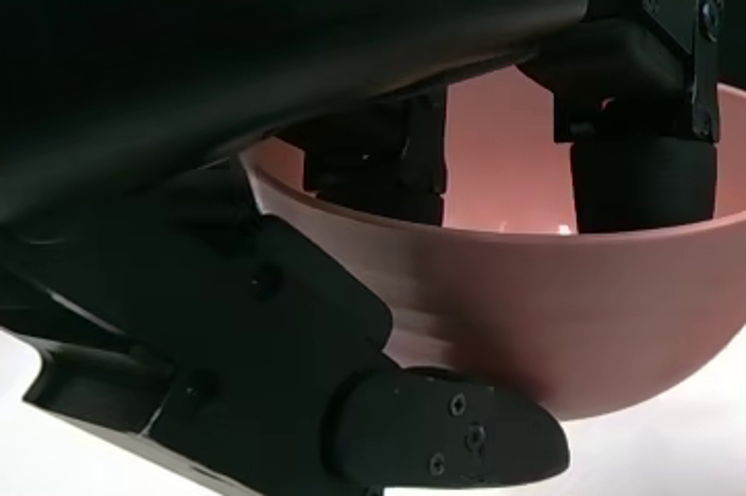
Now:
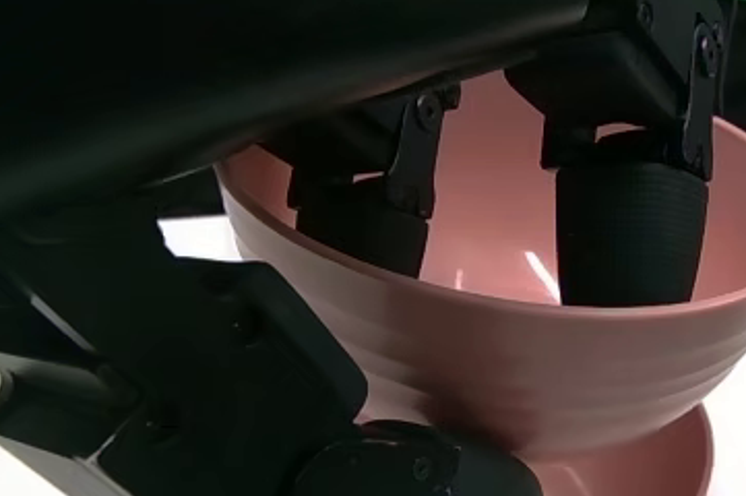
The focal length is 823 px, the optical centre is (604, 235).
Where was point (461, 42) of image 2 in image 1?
on the gripper
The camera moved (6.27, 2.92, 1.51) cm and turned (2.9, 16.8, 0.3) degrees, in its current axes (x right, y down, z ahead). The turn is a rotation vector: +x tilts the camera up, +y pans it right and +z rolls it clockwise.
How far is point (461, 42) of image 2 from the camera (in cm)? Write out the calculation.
In image 1: it moves with the camera, so can't triangulate
Depth ~ 7.5 cm
